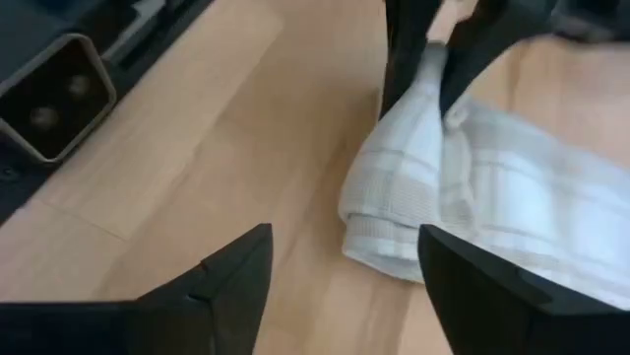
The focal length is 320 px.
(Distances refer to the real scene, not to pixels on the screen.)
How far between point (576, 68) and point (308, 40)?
0.908 feet

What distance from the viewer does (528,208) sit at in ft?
0.71

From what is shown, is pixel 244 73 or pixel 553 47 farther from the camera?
pixel 553 47

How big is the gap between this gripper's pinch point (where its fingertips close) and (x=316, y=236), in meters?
0.06

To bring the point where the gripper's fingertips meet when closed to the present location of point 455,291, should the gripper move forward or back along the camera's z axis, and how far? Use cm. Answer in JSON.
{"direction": "back", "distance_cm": 2.9}

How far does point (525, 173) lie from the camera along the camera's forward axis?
22.9 centimetres

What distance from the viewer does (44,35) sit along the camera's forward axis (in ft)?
0.35

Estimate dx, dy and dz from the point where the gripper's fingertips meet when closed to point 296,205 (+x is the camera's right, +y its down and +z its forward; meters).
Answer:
(-0.021, -0.004, 0.063)

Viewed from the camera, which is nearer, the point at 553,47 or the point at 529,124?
the point at 529,124

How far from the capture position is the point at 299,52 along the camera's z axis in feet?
0.69

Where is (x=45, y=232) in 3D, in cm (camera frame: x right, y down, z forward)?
(-11.4, 2.2, 13.4)

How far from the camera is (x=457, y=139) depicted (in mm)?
218

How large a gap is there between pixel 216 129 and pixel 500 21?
15.3 cm

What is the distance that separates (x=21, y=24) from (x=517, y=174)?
0.897ft

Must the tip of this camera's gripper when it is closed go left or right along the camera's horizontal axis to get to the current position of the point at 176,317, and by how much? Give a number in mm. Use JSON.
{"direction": "left", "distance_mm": 31}

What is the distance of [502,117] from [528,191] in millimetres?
60

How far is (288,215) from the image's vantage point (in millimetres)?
169

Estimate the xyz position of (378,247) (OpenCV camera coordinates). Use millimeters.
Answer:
(30, 33, 156)

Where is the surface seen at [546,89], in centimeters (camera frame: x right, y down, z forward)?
(20.6, -8.0, 28.3)

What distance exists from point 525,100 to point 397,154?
0.18 m

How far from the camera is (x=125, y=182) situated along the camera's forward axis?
0.15 meters

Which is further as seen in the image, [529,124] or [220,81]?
[529,124]

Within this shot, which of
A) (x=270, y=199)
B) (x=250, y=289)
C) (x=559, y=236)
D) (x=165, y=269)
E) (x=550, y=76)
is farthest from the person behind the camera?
(x=550, y=76)

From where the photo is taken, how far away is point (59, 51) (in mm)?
112

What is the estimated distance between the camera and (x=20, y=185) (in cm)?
13.5

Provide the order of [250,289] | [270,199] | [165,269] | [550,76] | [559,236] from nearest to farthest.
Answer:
[250,289], [165,269], [270,199], [559,236], [550,76]

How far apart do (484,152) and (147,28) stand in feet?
0.75
